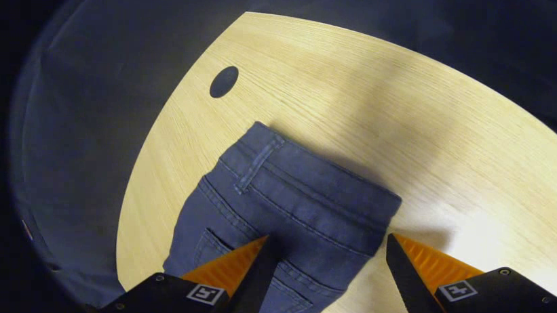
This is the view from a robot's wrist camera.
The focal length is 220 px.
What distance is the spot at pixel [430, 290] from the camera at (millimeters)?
The spot at pixel [430, 290] sits about 57 mm away.
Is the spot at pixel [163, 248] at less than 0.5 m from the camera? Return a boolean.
true
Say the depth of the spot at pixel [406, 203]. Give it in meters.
I'd say 0.13 m.
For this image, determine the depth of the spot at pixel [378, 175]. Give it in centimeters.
Roughly 15 cm.
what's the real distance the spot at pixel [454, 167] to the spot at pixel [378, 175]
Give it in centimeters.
~6 cm
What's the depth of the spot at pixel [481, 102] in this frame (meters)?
Looks like 0.11 m.
